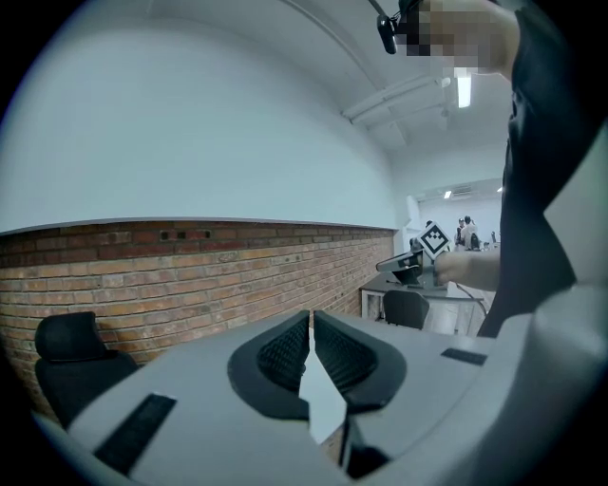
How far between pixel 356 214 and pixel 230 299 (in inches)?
47.35

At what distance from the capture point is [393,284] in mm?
1425

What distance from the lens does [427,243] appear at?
27.6 centimetres

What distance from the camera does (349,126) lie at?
4.621ft

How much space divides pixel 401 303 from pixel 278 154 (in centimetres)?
151.3

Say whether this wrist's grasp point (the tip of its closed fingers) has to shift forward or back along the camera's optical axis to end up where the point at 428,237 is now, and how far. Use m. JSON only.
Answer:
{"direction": "forward", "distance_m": 0.166}

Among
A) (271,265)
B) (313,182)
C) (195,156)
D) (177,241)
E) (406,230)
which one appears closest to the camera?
(195,156)

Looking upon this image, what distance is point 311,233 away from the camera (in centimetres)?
106.4

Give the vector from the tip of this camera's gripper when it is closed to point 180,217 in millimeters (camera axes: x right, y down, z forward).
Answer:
(-477, -146, 329)

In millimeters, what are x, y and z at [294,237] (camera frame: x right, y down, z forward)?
(-74, -31, 956)

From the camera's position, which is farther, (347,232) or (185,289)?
(347,232)

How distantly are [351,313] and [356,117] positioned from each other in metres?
2.346

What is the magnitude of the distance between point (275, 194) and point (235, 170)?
8.86 inches

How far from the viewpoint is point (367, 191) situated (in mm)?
1516

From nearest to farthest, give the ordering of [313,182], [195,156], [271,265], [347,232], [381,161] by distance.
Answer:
[195,156], [271,265], [313,182], [347,232], [381,161]

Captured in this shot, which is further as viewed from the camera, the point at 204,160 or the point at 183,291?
the point at 183,291

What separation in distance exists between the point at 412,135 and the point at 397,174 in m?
0.935

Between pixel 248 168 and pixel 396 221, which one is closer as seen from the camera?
pixel 248 168

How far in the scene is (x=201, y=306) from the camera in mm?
557

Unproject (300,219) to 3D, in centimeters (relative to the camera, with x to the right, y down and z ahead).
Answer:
(-2.6, -13.1, 81.5)

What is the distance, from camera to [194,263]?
1.828 ft

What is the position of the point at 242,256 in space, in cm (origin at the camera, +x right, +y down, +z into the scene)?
(-32.9, 7.6, 71.9)

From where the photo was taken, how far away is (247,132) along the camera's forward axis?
0.601m

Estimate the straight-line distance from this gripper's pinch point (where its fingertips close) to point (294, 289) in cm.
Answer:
86.7

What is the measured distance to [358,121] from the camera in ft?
4.753

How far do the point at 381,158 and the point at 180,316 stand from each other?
3128 millimetres

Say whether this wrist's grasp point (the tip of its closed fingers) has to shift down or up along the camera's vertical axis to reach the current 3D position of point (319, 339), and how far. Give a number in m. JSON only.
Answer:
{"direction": "down", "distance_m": 0.020}
